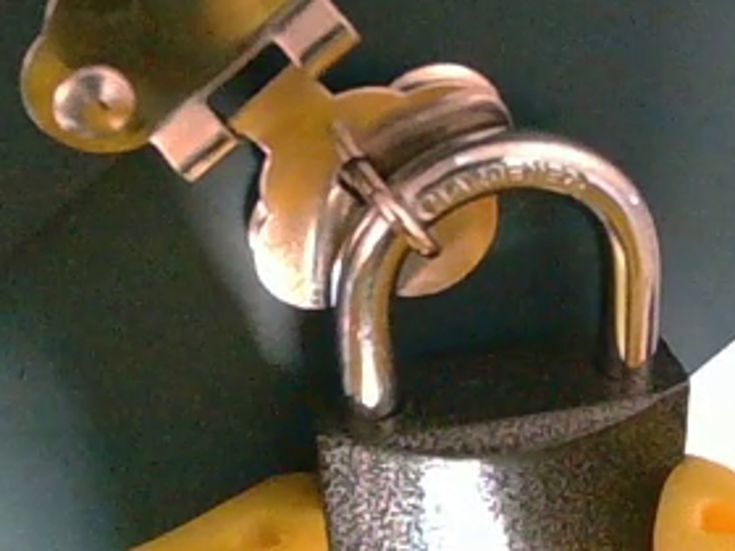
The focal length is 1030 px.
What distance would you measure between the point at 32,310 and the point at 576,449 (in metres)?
0.044

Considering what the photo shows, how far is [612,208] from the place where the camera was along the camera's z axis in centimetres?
8.3

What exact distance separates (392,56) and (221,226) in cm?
1.9

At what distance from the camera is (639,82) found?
87 mm

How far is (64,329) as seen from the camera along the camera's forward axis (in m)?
0.083

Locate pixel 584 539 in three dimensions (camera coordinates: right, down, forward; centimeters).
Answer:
(1.8, 2.1, 8.5)

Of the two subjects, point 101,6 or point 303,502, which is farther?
point 303,502

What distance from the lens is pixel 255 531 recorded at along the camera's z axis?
0.085 m

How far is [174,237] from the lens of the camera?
0.083 m

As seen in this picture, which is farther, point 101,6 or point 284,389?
point 284,389

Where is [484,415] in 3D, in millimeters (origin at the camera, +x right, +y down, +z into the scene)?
(10, 11, 85)

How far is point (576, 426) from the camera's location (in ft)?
0.273

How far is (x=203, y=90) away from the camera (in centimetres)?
7.1

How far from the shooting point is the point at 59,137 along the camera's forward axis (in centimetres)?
7.0

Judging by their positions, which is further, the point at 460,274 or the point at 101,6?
the point at 460,274

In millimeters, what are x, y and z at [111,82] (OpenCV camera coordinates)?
(-17, -13, 69)

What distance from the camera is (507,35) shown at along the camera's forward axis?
82 millimetres

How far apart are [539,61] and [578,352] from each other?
28 mm

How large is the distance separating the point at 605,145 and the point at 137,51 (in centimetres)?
4.3

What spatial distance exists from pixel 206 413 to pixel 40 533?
0.056 ft
